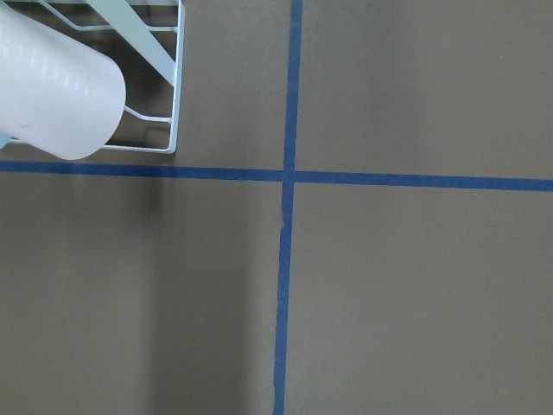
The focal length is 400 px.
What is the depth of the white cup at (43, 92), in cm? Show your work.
Real size ≈ 6.7 cm
Endpoints: (20, 139), (71, 39)
Size in pixels = √((71 − 20)² + (139 − 39)²) = 112 px
Distance from the camera = focal length × real size / size in pixels = 400 × 6.7 / 112 = 23.9 cm
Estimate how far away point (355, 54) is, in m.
0.341
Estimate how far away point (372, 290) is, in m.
0.339
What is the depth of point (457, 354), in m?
0.335
